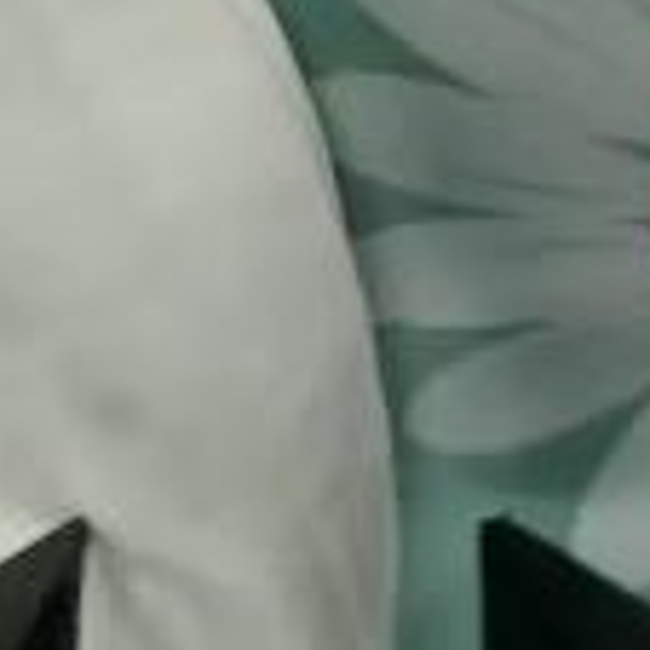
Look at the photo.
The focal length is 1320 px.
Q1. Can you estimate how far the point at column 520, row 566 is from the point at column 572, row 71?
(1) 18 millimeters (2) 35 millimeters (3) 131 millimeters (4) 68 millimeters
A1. (4)

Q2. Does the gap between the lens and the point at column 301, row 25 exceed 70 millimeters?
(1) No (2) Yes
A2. (2)

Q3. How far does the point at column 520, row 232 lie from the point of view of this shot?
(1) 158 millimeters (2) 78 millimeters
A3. (1)

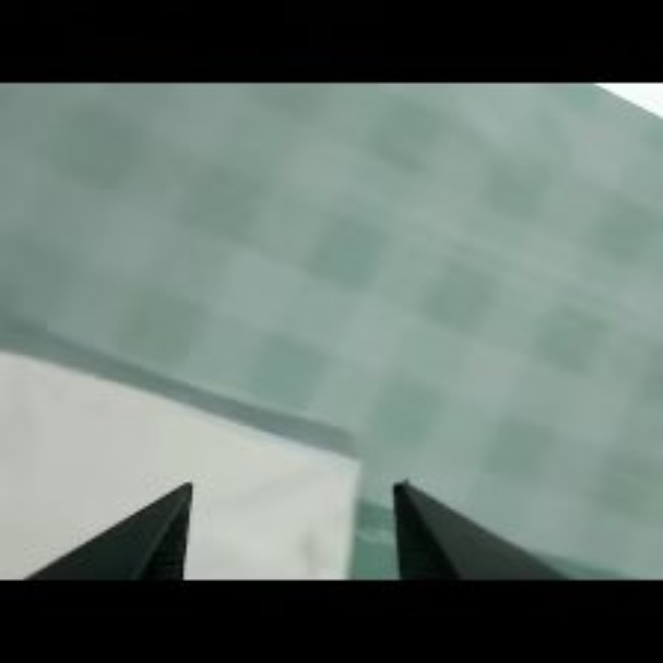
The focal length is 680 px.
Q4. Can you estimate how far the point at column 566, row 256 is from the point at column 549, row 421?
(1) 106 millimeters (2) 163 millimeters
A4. (1)

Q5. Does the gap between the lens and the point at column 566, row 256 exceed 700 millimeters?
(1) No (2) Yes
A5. (1)

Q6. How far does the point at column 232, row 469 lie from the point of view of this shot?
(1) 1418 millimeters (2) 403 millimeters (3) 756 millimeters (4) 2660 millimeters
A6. (2)

